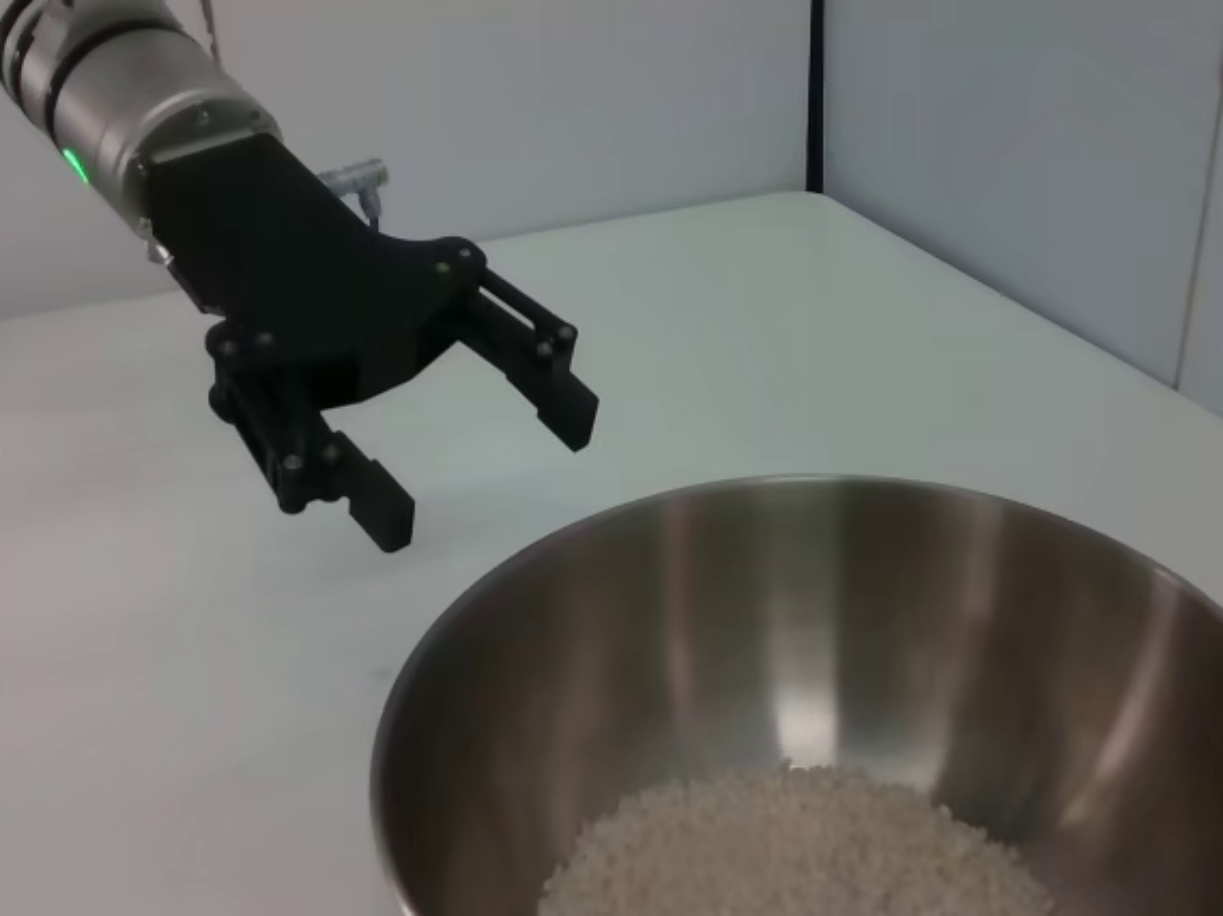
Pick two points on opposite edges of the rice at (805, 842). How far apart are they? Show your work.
Real size ≈ 12.2 cm
Edge pixels: (577, 842), (1000, 842)
Size in pixels = 1000 - 577 = 423 px
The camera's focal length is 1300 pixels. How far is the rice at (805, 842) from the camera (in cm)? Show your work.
Distance = focal length · real size / size in pixels = 1300 · 12.2 / 423 = 37.5 cm
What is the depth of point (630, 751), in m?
0.40
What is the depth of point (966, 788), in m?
0.39
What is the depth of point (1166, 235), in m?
0.64
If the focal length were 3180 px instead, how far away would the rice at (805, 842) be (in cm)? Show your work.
Distance = focal length · real size / size in pixels = 3180 · 12.2 / 423 = 91.7 cm
